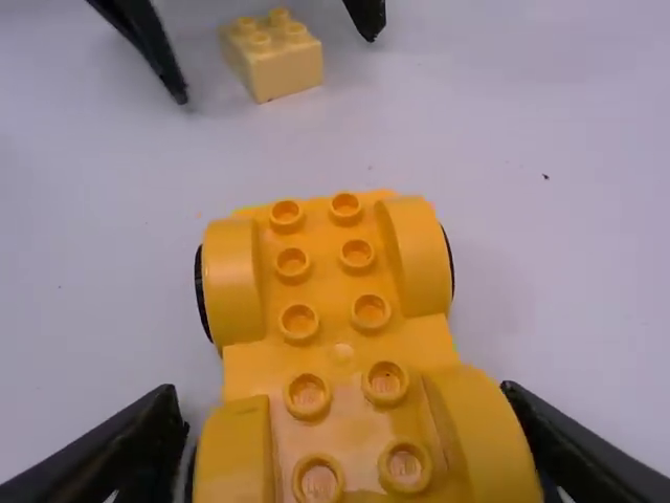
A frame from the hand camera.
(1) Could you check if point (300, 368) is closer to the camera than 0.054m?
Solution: no
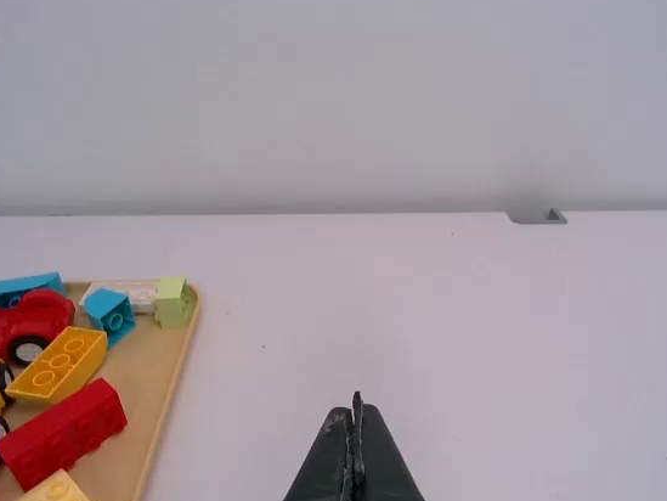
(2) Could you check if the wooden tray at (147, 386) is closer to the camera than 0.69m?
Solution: yes
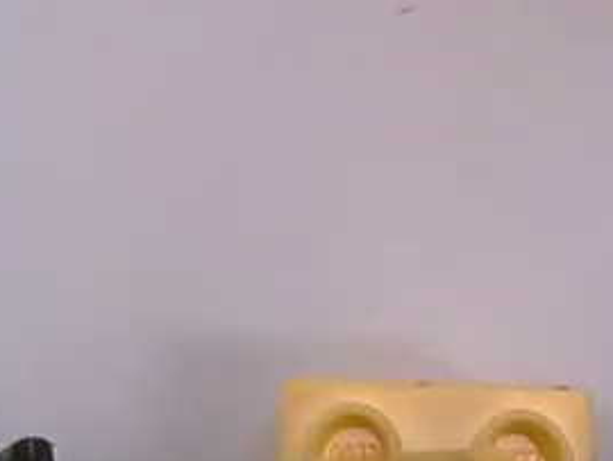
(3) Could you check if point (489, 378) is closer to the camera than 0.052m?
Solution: no
